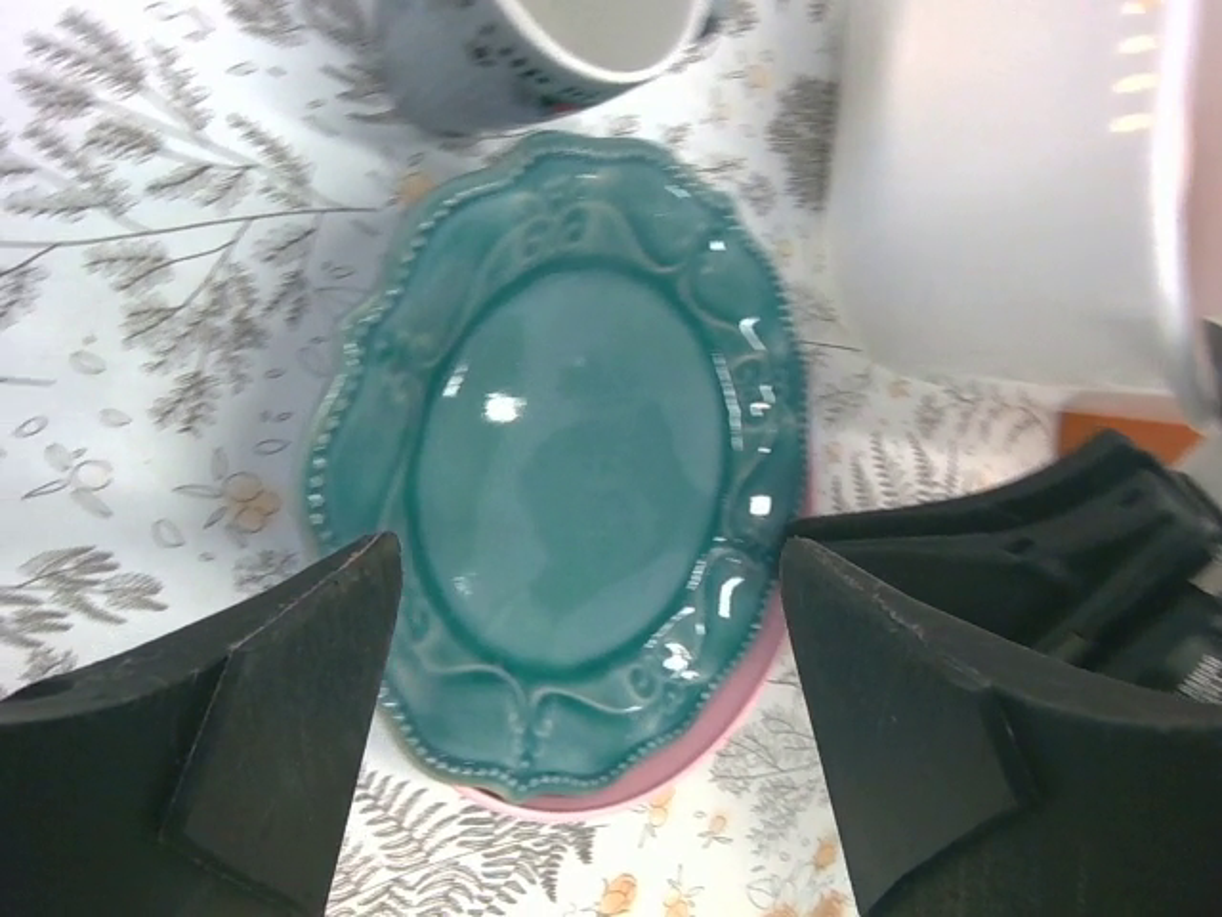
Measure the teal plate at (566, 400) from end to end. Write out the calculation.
Physical span ≈ 19.5 cm
Edge pixels: (463, 782), (654, 147)
Apparent span = sqrt((654 - 463)^2 + (782 - 147)^2) = 663 px
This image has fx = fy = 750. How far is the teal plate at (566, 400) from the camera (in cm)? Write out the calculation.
Depth = focal length * physical span / apparent span = 750 * 19.5 / 663 = 22.1 cm
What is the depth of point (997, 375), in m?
0.305
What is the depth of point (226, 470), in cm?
21.3
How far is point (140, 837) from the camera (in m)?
0.067
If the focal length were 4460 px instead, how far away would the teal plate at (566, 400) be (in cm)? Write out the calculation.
Depth = focal length * physical span / apparent span = 4460 * 19.5 / 663 = 131.2 cm
